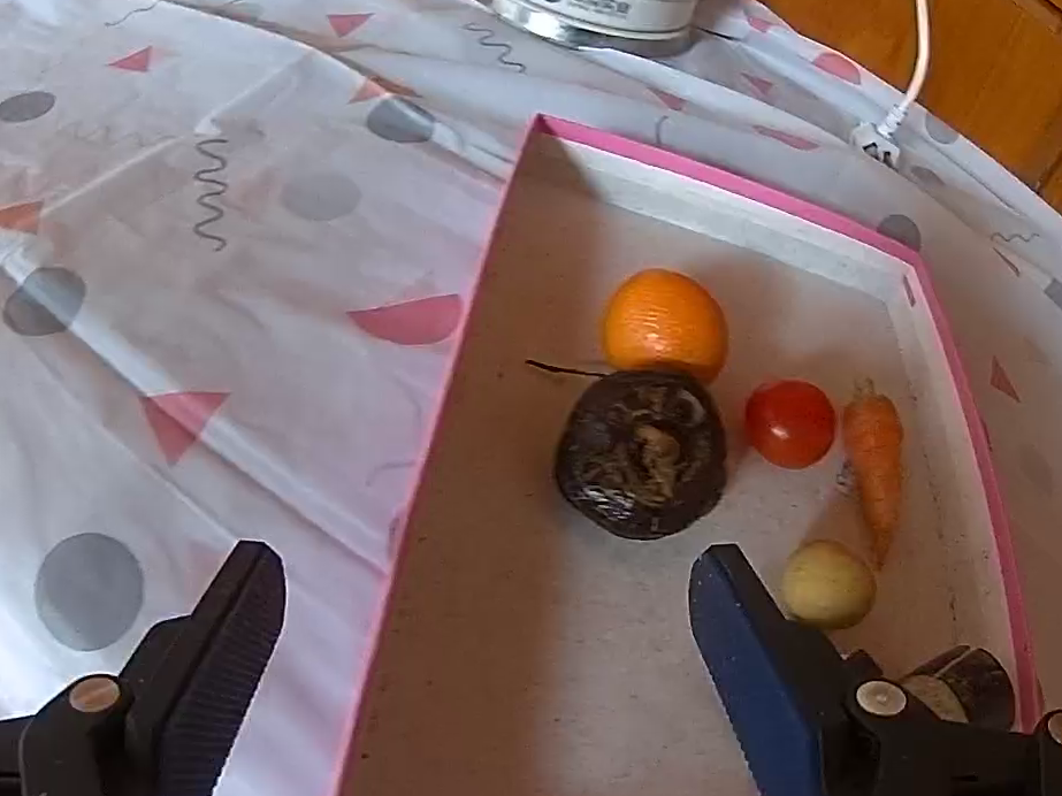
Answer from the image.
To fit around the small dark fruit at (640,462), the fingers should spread 2 in.
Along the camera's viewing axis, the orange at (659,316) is 8 in out.
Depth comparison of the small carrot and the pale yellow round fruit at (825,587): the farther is the small carrot.
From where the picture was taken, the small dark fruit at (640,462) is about 7 in away.
